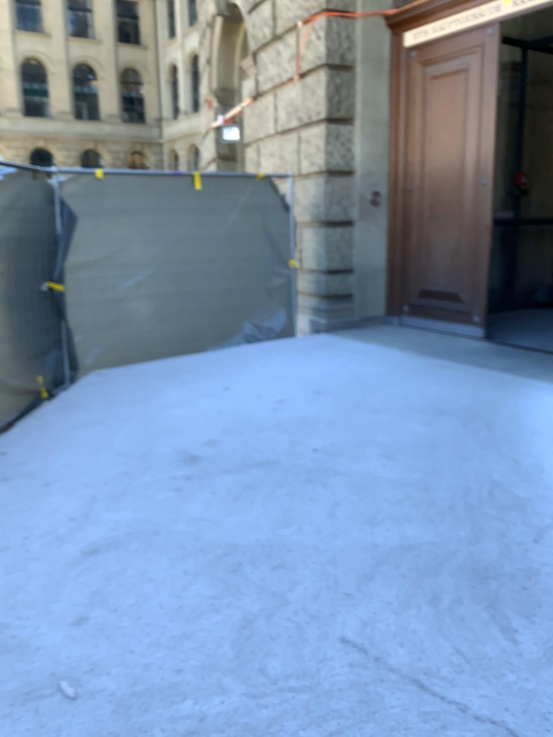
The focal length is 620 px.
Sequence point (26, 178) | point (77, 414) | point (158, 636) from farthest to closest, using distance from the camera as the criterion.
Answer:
1. point (26, 178)
2. point (77, 414)
3. point (158, 636)

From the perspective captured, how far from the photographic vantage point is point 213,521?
2.81m

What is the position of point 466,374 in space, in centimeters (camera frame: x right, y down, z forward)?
(144, 6, 473)

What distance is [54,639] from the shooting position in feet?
6.89

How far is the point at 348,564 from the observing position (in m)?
2.45

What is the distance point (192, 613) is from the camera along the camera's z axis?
2.20 m

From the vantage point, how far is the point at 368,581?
2342 millimetres

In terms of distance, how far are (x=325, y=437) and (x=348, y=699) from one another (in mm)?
1991

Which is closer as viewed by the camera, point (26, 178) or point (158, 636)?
point (158, 636)

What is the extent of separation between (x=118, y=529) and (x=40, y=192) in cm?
323

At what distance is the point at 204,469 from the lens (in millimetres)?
3363

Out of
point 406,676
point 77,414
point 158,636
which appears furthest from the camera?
point 77,414

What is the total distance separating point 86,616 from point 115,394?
274 cm

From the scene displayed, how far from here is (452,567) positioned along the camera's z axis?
241 centimetres

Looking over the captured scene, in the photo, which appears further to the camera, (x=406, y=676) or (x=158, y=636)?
(x=158, y=636)

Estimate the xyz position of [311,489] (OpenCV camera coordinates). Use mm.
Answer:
(166, 611, 3080)

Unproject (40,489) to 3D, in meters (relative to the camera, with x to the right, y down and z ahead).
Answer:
(-1.22, 0.63, 3.19)

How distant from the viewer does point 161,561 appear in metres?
2.51

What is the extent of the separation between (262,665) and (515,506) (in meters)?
1.45

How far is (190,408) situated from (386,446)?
4.83ft

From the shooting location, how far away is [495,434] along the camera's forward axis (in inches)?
142

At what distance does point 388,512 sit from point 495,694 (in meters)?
1.06

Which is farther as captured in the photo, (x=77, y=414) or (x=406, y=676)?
(x=77, y=414)
